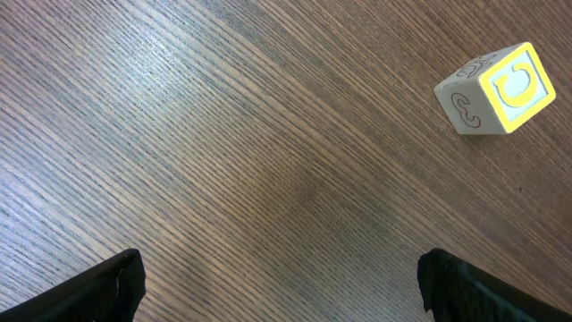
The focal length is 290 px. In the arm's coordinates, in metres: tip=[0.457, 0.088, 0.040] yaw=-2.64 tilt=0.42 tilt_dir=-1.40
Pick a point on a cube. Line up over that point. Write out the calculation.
Cube: at (497, 90)
Going straight down, the gripper lands at: (270, 222)
Error right in the image ~ 0.095 m
Error up in the image ~ 0.063 m
Image right, in the arm's axes = (cos(yaw), sin(yaw)) = (cos(-2.64), sin(-2.64)) = (-0.877, -0.481)
Image up, in the arm's axes = (-sin(yaw), cos(yaw)) = (0.481, -0.877)
Move = error right * image right + error up * image up = 0.095 * (-0.877, -0.481) + 0.063 * (0.481, -0.877) = (-0.053, -0.101) m
New position = tip + move = (0.457, 0.088) + (-0.053, -0.101) = (0.404, -0.013) m
Distance to move = sqrt((-0.053)**2 + (-0.101)**2) = 0.114 m
Lined up already (within 0.02 m)? 0.114 >= 0.02, so no
